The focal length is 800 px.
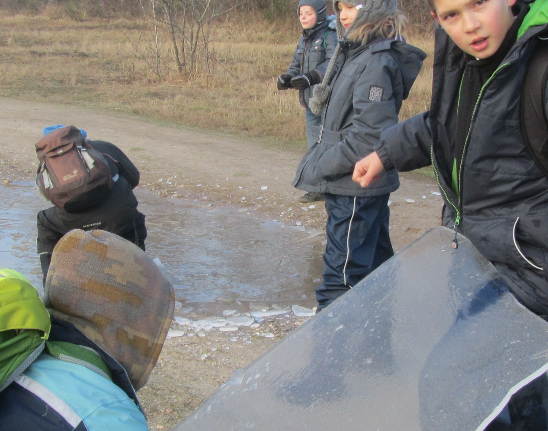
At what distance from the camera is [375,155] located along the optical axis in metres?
2.76

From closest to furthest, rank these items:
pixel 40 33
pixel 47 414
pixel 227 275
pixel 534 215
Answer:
pixel 47 414 < pixel 534 215 < pixel 227 275 < pixel 40 33

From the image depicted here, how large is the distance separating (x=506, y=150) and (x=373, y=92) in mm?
1832

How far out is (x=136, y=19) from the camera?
31.2m

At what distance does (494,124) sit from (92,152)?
222 cm

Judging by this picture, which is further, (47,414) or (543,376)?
(543,376)

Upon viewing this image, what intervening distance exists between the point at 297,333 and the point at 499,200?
2.51ft

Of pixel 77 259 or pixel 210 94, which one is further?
pixel 210 94

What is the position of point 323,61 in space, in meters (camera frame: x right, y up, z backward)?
(0.50, 1.54, -8.27)

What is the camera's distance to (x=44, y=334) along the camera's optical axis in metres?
1.73

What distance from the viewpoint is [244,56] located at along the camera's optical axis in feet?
63.2

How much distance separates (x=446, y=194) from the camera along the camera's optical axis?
2.43 metres

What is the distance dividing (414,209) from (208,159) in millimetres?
3046

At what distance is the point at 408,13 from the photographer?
21.7m

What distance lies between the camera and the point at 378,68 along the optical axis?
13.0ft

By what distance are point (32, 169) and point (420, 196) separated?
14.2 ft

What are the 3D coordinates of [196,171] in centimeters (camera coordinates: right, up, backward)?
(-84, 47, -875)

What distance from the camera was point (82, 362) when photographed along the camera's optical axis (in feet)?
5.78

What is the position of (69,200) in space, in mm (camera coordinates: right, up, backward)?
(-950, 70, -3716)

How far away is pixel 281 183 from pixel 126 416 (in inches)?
257

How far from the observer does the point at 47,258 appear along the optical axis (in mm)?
3839

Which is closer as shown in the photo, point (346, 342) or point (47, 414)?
point (47, 414)

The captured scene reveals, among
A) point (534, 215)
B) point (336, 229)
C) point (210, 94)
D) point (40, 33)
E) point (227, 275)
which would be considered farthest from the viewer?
point (40, 33)
